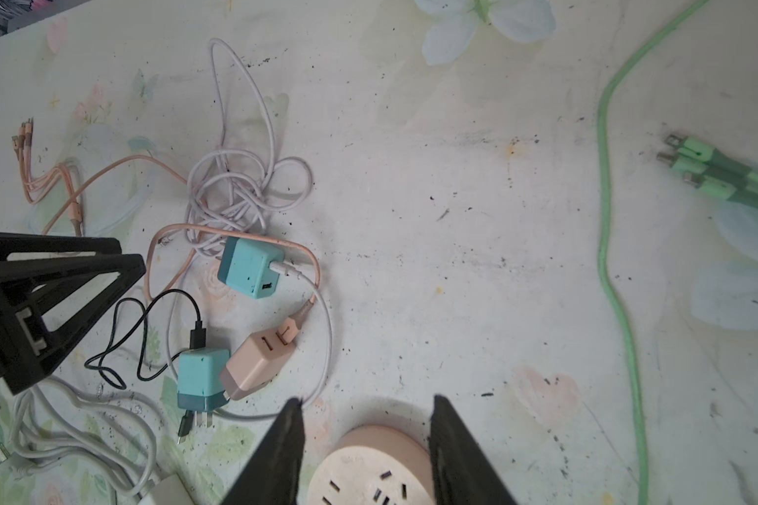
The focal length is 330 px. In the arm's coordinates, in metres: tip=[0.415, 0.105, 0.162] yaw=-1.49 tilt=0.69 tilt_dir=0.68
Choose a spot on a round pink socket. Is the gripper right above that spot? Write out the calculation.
Round pink socket: at (373, 467)
Spot straight below the gripper: (453, 322)
Offset right in the picture: about -0.047 m
Offset up in the picture: about -0.085 m
Picture right, in the arm's axes = (cos(yaw), sin(yaw)) = (cos(-1.49), sin(-1.49)) = (0.081, -0.997)
Picture up, in the arm's axes = (-sin(yaw), cos(yaw)) = (0.997, 0.081)
Move = offset right * picture right + offset up * picture up = -0.047 * (0.081, -0.997) + (-0.085) * (0.997, 0.081) = (-0.089, 0.040) m
New position = tip + move = (0.415, 0.105) + (-0.089, 0.040) = (0.326, 0.145) m
Length of the move = sqrt((-0.089)^2 + 0.040^2) = 0.098 m
Lined up (within 0.02 m)? 0.098 >= 0.02, so no
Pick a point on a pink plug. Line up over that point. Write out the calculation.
Pink plug: at (256, 362)
Spot straight below the gripper: (453, 322)
Offset right in the picture: about -0.136 m
Offset up in the picture: about -0.029 m
Picture right, in the arm's axes = (cos(yaw), sin(yaw)) = (cos(-1.49), sin(-1.49)) = (0.081, -0.997)
Picture up, in the arm's axes = (-sin(yaw), cos(yaw)) = (0.997, 0.081)
Move = offset right * picture right + offset up * picture up = -0.136 * (0.081, -0.997) + (-0.029) * (0.997, 0.081) = (-0.040, 0.133) m
New position = tip + move = (0.415, 0.105) + (-0.040, 0.133) = (0.375, 0.238) m
Length of the move = sqrt((-0.040)^2 + 0.133^2) = 0.139 m
Lined up before the move (within 0.02 m)? 0.139 >= 0.02, so no
